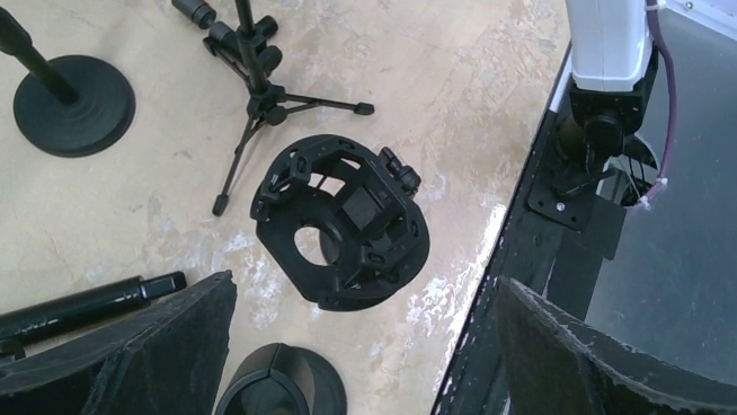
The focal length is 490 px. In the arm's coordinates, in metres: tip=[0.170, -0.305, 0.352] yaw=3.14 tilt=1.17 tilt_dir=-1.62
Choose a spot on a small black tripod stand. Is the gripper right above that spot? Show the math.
Small black tripod stand: pixel (249, 50)
Going straight down, the gripper lands at: (339, 344)
Offset right in the image ≈ -0.082 m
Offset up in the image ≈ 0.211 m
Image right, in the arm's axes = (cos(yaw), sin(yaw)) = (cos(3.14), sin(3.14)) = (-1.000, 0.002)
Image up, in the arm's axes = (-sin(yaw), cos(yaw)) = (-0.002, -1.000)
Move = offset right × image right + offset up × image up = -0.082 × (-1.000, 0.002) + 0.211 × (-0.002, -1.000) = (0.082, -0.211) m
New position = tip + move = (0.170, -0.305) + (0.082, -0.211) = (0.252, -0.516) m
Length of the move = √(0.082² + (-0.211)²) = 0.226 m
Lined up (within 0.02 m)? 0.226 ≥ 0.02, so no
